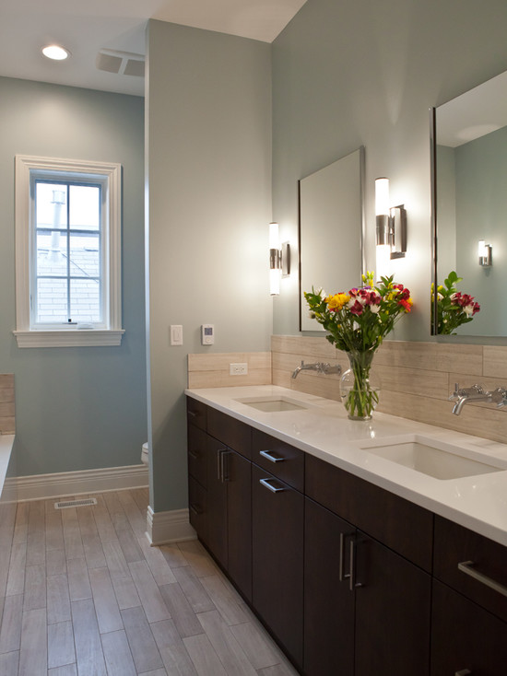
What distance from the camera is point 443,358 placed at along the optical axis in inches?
72.9

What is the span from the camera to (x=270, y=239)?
3.00 m

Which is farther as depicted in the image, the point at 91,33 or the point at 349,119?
the point at 91,33

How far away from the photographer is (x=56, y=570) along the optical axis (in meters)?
2.62

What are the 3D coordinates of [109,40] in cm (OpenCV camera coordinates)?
(-84, -172, 308)

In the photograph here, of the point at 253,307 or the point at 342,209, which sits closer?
the point at 342,209

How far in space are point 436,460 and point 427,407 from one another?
0.30 metres

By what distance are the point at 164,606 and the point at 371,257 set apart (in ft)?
5.71

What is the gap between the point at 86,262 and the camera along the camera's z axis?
12.7ft

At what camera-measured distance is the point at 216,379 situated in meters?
3.05

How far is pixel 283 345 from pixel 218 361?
388 mm

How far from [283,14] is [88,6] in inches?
40.3

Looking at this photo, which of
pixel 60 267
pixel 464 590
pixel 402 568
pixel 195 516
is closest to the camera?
pixel 464 590

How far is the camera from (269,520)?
193 centimetres

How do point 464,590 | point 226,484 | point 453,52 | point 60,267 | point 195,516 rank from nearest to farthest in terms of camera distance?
point 464,590, point 453,52, point 226,484, point 195,516, point 60,267

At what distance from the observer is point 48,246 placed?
3756mm

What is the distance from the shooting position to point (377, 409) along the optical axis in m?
2.22

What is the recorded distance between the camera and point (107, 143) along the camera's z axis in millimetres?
3793

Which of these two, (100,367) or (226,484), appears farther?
(100,367)

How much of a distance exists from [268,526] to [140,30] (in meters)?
2.71

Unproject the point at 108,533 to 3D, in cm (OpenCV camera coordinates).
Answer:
(-84, 113, 306)

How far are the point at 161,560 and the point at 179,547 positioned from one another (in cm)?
18

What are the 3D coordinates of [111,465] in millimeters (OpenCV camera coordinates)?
(-1033, 926, 3850)
